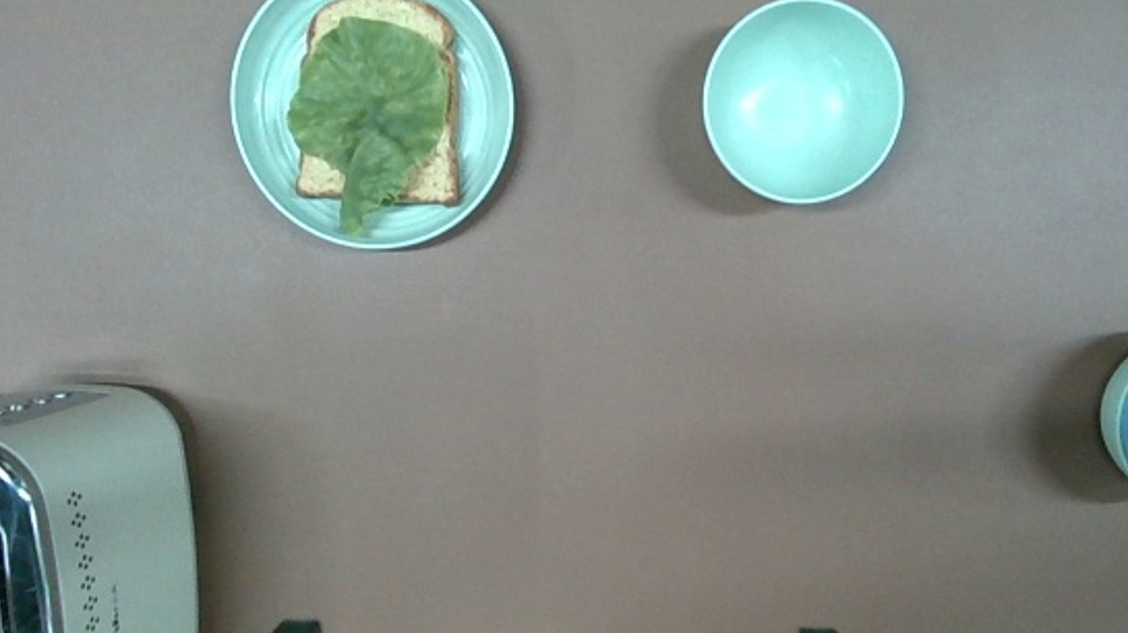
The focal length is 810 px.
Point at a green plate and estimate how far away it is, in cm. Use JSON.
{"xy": [265, 71], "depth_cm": 56.5}
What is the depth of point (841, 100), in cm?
57.0
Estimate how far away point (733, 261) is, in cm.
60.4
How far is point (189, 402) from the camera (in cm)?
61.3
